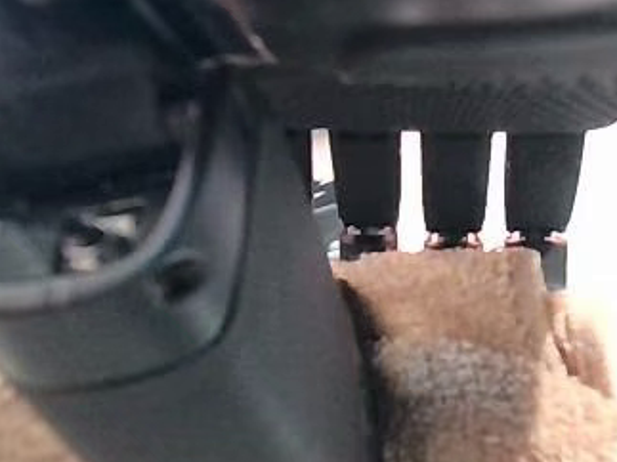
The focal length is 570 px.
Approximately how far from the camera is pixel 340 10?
54 mm

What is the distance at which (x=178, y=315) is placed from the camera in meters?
0.06

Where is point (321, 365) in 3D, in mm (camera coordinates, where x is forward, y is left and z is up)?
(75, -2, -18)

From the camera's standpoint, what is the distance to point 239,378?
6.3 cm

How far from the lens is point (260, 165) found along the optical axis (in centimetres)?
6.6

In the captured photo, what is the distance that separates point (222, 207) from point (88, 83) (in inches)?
0.66

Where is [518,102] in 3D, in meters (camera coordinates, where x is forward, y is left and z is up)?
(0.077, -0.029, 0.018)

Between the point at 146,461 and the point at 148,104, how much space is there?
41 mm

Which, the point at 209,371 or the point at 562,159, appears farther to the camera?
the point at 562,159

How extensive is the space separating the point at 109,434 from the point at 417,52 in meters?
0.05

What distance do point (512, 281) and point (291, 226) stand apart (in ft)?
0.11

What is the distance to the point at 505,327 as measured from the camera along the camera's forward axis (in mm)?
80

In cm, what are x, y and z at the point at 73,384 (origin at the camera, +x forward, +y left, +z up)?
(6.3, 2.4, -1.6)

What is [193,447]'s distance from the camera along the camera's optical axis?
2.70 inches

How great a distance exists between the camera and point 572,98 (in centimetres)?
7.3

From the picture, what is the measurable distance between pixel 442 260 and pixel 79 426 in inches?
2.04

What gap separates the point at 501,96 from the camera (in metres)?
0.08

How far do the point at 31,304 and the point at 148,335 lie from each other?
0.41 inches

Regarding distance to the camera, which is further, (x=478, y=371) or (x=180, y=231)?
(x=478, y=371)

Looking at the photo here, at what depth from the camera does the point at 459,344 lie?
0.08m

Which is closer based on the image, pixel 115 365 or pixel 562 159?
pixel 115 365
